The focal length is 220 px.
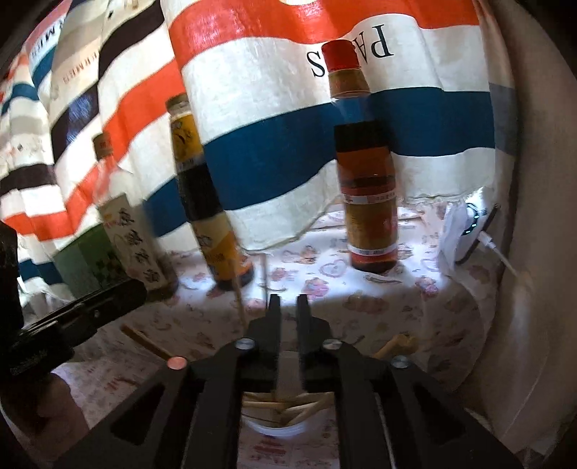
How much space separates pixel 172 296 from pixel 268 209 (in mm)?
211

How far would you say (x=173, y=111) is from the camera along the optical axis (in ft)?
0.621

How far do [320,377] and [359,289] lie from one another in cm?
16.8

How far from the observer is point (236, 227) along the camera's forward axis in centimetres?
20.1

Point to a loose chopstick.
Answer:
[145,341]

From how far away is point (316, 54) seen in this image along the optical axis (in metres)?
0.179

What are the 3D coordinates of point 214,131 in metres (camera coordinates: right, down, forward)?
(-0.060, -0.091, 0.156)

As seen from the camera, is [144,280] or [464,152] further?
[144,280]

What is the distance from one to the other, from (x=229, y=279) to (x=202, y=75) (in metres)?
0.227

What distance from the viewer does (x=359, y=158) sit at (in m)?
0.200

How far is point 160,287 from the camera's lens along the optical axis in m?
0.276

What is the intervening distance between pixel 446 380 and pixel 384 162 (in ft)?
1.174

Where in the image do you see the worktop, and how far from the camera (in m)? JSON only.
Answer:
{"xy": [414, 299], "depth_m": 0.204}

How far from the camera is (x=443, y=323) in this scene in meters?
0.209

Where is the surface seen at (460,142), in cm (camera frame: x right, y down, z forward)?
(16.9, -9.9, 15.1)

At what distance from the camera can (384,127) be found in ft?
0.588

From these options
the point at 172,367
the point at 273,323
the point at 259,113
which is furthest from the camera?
the point at 259,113

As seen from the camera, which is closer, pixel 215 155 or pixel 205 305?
pixel 215 155

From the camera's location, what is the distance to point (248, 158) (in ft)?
0.541
